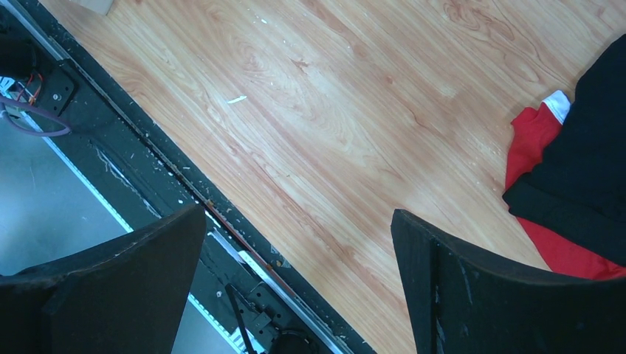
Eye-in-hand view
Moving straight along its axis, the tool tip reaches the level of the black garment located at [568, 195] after 10.1cm.
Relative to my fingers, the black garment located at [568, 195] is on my right.
